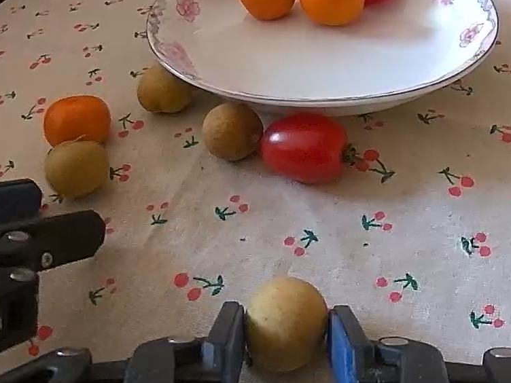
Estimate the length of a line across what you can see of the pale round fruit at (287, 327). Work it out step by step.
Real size ≈ 2.7 cm
Opposite edges: (287, 276), (287, 371)
Size in the image = 371 - 276 = 95 px
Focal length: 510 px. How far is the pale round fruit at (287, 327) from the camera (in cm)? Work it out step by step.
Distance from the camera = focal length × real size / size in the image = 510 × 2.7 / 95 = 14.5 cm
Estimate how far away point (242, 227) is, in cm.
20.3
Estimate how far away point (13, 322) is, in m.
0.121
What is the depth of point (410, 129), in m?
0.230
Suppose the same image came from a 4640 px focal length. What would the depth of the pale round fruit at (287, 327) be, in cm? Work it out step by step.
Distance from the camera = focal length × real size / size in the image = 4640 × 2.7 / 95 = 131.9 cm
